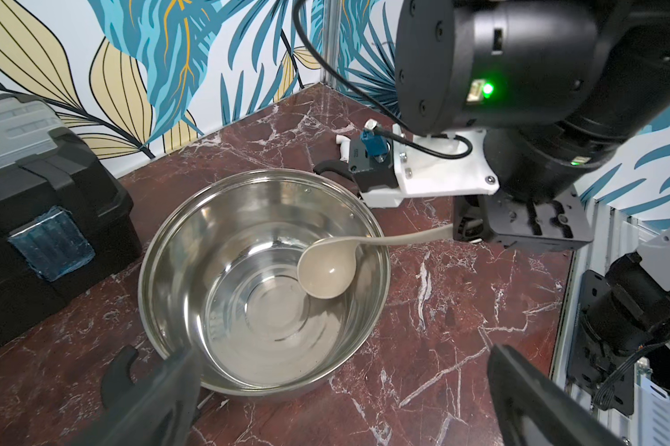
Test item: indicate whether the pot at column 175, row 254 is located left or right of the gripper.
left
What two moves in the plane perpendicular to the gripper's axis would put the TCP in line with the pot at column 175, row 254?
left 19.1 cm, then down 12.9 cm
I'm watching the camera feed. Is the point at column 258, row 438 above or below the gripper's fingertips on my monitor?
below
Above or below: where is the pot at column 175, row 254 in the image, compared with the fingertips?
above
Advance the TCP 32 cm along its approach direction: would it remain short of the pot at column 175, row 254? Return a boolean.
false
